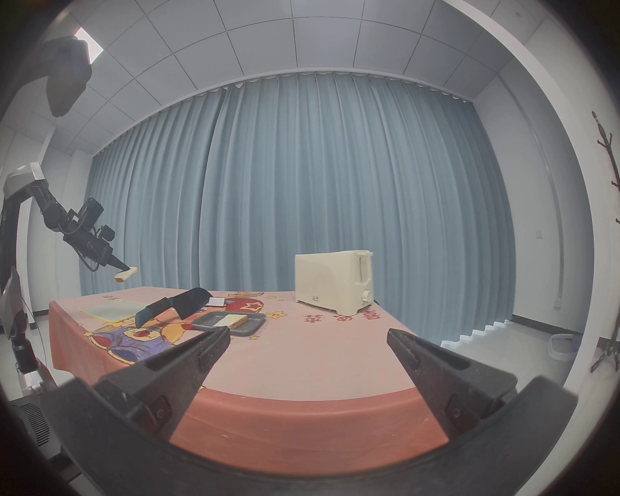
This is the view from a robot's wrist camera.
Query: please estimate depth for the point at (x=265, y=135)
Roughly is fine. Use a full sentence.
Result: The camera is separated from the point at (x=265, y=135) by 1.3 m.
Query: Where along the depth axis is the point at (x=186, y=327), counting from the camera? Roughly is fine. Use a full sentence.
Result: The z-distance from the camera to the point at (x=186, y=327) is 0.3 m.
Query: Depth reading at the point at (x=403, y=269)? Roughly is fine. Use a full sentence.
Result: The point at (x=403, y=269) has a depth from the camera of 1.2 m.
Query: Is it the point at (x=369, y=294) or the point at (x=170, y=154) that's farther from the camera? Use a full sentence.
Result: Between the point at (x=369, y=294) and the point at (x=170, y=154), the object deeper in the scene is the point at (x=170, y=154).
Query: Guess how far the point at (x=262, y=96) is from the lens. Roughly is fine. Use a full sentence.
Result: The camera sees the point at (x=262, y=96) at a depth of 1.3 m.
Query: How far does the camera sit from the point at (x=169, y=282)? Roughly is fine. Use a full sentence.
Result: The camera sees the point at (x=169, y=282) at a depth of 1.3 m.
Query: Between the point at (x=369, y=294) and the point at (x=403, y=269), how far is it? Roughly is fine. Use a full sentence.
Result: The estimated distance from the point at (x=369, y=294) to the point at (x=403, y=269) is 1.0 m.
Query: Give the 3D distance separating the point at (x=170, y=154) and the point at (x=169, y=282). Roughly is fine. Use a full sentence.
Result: The Euclidean distance from the point at (x=170, y=154) to the point at (x=169, y=282) measures 1.3 m.
